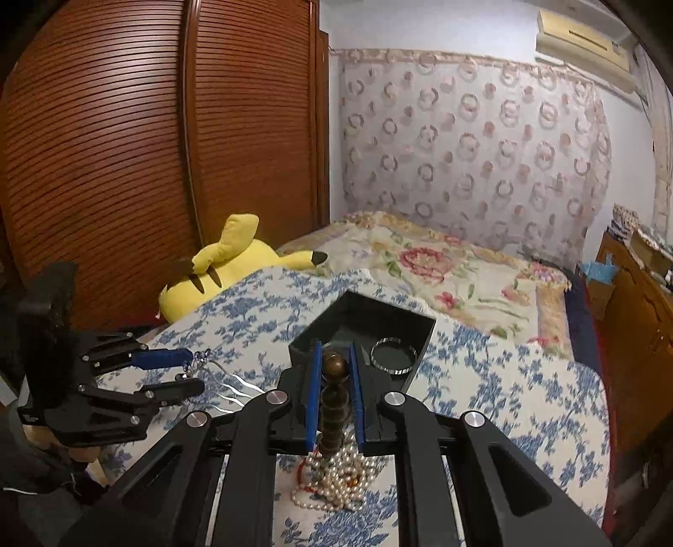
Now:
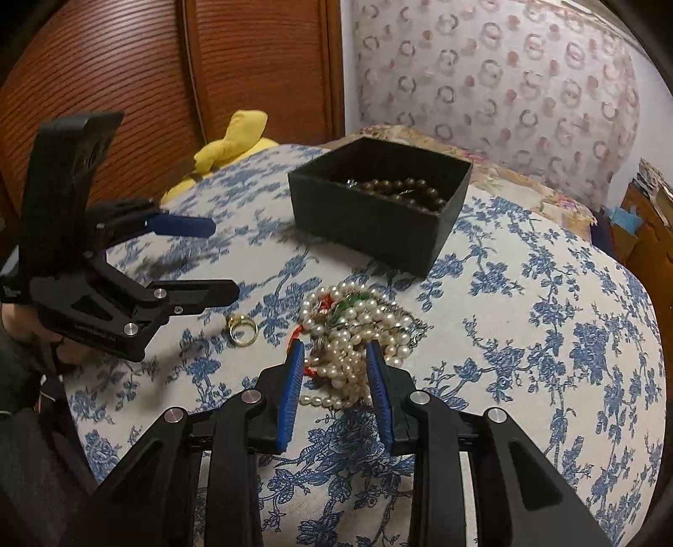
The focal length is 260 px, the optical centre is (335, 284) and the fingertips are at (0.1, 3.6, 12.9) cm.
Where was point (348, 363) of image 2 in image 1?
[337, 488]
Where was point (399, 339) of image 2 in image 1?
[368, 472]
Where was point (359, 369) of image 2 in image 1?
[343, 490]
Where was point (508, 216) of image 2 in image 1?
[466, 347]
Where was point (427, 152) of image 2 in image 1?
[401, 309]
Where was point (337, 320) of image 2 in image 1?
[328, 460]
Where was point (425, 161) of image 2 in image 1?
[400, 314]
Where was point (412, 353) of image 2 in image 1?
[376, 478]
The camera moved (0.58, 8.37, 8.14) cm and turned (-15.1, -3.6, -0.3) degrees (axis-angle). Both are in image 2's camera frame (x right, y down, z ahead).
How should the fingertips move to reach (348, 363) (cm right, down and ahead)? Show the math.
Same point in image 1: (337, 488)
Lens distortion: too large to triangulate
Depth by eye ≈ 12.8 cm
Right of the camera ≈ 0.7 cm
Down from the camera ≈ 4.1 cm
Offset = (right, down, depth) − fingertips = (0.7, 4.1, 12.8) − (0.1, 3.6, 12.9) = (0.6, 0.5, -0.1) cm
Between the fingers? yes
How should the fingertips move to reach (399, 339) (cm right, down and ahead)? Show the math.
Same point in image 1: (368, 472)
Lens distortion: too large to triangulate
Depth by eye ≈ 14.0 cm
Right of the camera ≈ 3.6 cm
Down from the camera ≈ 3.1 cm
Offset = (right, down, depth) − fingertips = (3.6, 3.1, 14.0) − (0.1, 3.6, 12.9) = (3.5, -0.5, 1.1) cm
Between the fingers? maybe
